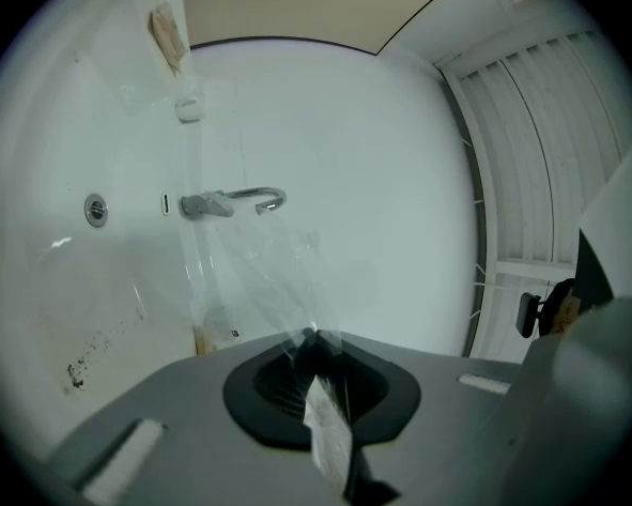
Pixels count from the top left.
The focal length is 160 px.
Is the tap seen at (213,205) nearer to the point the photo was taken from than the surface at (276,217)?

Yes

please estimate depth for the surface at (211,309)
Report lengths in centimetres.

It's roughly 40.6 cm from the lens.

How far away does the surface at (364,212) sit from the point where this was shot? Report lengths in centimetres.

Its depth is about 59.2 cm.

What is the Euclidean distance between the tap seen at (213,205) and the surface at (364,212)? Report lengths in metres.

The distance is about 0.497 m.

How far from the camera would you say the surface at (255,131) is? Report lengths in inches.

Maybe 16.7 in.

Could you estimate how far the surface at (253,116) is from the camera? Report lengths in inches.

I'd estimate 16.4 in.

